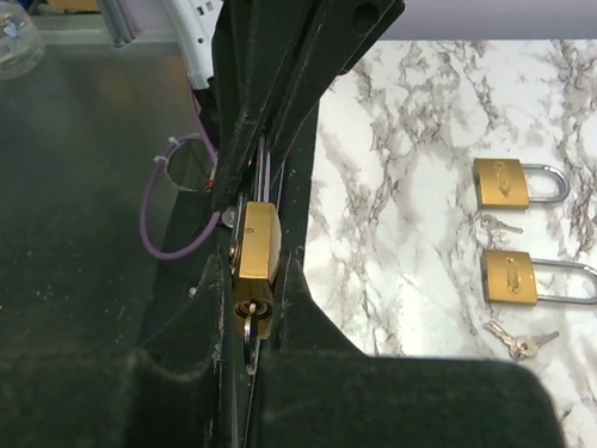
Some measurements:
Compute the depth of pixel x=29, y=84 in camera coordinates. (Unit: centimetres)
It's about 71.5 centimetres away.

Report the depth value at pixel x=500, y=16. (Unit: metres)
That's 0.704 metres.

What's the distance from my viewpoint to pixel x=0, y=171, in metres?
0.618 metres.

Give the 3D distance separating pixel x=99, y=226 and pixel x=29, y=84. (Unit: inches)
Approximately 13.1 inches.

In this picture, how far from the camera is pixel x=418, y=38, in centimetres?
Around 74.5 centimetres.

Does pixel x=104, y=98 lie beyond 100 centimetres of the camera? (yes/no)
no

